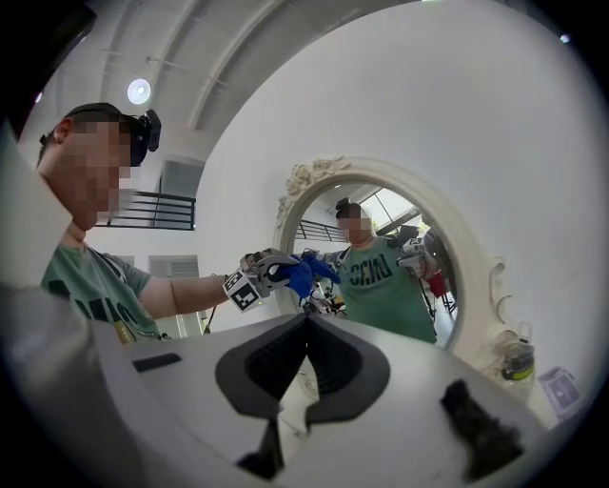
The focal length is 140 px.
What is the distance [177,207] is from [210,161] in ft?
4.71

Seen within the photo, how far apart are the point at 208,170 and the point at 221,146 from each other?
0.55 meters

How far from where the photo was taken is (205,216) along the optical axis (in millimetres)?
1590

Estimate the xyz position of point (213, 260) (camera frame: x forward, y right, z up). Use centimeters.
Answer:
(119.6, -84.8, -16.0)

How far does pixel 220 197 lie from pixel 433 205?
1.37m

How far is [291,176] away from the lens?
0.41 m

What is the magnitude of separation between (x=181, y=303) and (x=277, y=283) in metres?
0.30

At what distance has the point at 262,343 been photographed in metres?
0.06

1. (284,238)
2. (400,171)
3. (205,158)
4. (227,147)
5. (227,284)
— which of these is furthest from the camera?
(205,158)

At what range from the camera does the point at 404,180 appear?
0.757 ft

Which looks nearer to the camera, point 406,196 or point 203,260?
point 406,196

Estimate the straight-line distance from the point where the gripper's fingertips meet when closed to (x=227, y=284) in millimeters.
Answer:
288

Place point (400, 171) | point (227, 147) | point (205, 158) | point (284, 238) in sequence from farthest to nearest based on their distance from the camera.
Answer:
point (205, 158)
point (227, 147)
point (284, 238)
point (400, 171)

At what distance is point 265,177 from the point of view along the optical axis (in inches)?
24.06

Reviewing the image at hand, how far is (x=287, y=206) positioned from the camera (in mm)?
442

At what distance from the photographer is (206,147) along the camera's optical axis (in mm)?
2963

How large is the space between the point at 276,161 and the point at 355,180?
1.271ft

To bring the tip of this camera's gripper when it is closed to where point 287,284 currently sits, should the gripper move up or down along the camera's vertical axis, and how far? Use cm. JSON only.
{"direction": "down", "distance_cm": 6.5}

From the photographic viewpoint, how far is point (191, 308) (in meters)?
0.34

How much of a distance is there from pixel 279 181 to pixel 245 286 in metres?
0.41

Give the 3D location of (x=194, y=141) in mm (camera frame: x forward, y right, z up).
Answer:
(2748, -2916, 2693)

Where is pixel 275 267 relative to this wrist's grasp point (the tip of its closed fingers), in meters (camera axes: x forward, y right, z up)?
(0.282, -0.075, -0.013)

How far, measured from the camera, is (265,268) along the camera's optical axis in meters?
0.36

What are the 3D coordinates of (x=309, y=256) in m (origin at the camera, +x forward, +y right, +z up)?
(0.451, 0.015, -0.042)

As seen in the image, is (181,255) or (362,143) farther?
(181,255)

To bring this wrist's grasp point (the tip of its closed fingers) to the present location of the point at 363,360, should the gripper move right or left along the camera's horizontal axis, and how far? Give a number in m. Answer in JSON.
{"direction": "right", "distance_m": 0.032}

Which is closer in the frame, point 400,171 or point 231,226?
point 400,171
